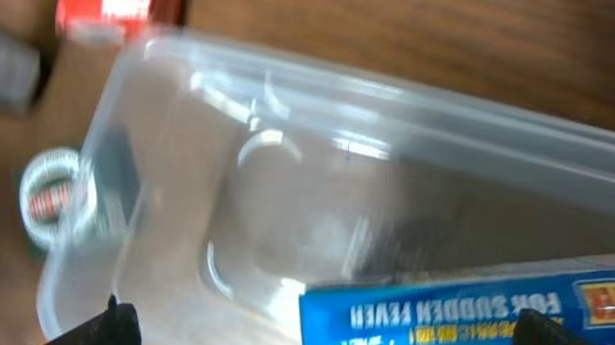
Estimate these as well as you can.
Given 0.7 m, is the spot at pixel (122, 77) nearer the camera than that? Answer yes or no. Yes.
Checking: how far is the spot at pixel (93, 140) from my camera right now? Its depth is about 0.282 m.
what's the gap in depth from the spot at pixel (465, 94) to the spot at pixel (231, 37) Around 0.041 m deeper.
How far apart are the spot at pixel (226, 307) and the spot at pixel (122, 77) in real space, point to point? About 0.168 m, straight-line.
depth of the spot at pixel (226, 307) Its depth is about 0.249 m.
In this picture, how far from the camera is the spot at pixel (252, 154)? About 0.257 m.
